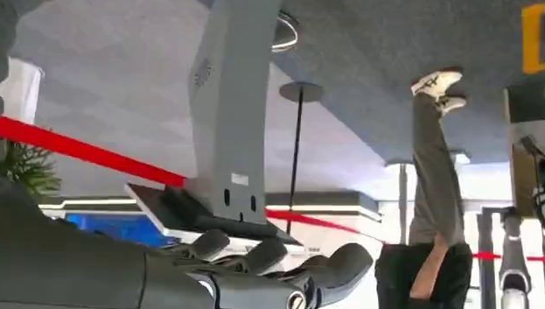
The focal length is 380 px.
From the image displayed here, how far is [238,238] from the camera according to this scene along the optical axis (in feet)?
3.242

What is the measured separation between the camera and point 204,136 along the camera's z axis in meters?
1.096

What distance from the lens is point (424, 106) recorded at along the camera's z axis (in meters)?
2.092

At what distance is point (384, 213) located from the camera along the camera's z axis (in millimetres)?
5203

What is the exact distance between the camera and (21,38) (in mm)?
2084

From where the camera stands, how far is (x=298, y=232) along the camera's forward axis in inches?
190.33
